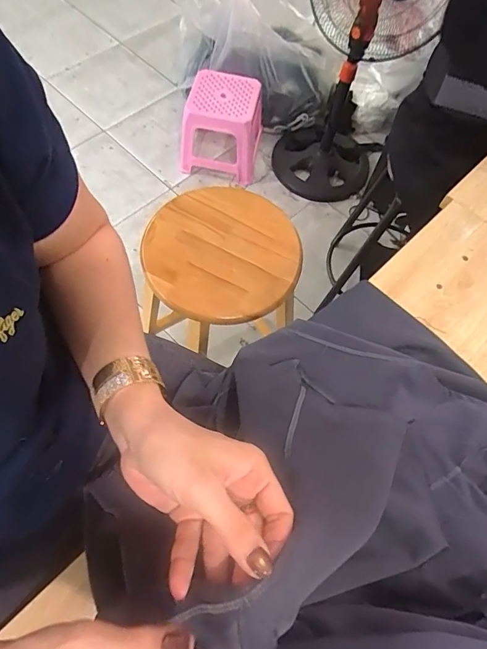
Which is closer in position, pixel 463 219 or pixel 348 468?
pixel 348 468

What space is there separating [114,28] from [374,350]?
2.058 meters

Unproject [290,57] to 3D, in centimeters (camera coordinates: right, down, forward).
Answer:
(16.5, -93.2, 151.6)

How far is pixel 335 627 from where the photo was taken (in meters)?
0.325

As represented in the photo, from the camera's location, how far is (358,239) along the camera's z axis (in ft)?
5.266

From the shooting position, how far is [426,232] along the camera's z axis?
2.054 ft

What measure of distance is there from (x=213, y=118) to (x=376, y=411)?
49.37 inches

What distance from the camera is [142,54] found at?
181.9 centimetres

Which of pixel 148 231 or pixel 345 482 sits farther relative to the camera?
pixel 148 231

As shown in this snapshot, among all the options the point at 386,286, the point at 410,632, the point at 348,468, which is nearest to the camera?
the point at 410,632

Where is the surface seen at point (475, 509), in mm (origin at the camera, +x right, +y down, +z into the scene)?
(215, 171, 402)

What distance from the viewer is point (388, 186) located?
56.92 inches

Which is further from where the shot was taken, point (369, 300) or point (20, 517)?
point (369, 300)

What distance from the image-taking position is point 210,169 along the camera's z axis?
1.585 meters

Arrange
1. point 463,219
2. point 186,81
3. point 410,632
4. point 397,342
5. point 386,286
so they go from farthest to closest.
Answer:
1. point 186,81
2. point 463,219
3. point 386,286
4. point 397,342
5. point 410,632

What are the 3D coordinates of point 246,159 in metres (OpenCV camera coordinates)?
(0.010, -0.588, 1.552)

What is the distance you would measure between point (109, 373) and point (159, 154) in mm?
1497

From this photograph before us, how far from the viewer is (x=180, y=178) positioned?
1.603 meters

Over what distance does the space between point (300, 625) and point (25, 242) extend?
0.338 m

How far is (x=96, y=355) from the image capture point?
0.328 meters

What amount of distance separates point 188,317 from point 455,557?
19.55 inches

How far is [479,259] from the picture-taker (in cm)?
60.5

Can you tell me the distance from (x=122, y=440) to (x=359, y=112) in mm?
1823
